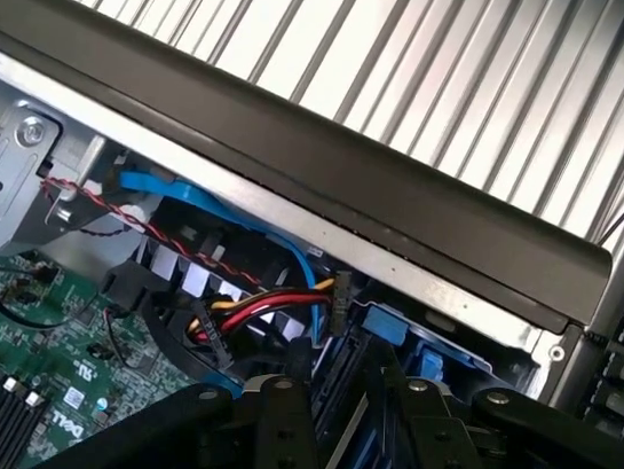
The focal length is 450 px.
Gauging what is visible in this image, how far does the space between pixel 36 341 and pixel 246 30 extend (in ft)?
0.977

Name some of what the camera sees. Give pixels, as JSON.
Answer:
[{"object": "blue cable", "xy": [163, 187]}]

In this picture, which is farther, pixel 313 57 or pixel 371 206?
pixel 313 57

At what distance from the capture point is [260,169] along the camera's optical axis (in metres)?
0.173

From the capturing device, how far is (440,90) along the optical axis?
357mm

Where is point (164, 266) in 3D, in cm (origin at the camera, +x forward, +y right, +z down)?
(25.0, -8.2, 1.8)

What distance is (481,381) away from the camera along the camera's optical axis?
0.650ft

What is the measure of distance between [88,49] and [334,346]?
0.530ft

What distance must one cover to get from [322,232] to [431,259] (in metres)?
0.040

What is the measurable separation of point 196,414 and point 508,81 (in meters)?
0.353

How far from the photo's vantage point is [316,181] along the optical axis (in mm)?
169

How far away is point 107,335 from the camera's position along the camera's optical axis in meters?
0.329

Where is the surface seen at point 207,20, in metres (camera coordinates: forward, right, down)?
(0.381, -0.090, -0.184)

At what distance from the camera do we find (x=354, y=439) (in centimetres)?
18.8

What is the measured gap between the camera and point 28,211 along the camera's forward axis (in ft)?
0.849

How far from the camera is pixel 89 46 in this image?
7.39 inches

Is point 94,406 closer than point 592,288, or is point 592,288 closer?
point 592,288

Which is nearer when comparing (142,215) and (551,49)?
(142,215)
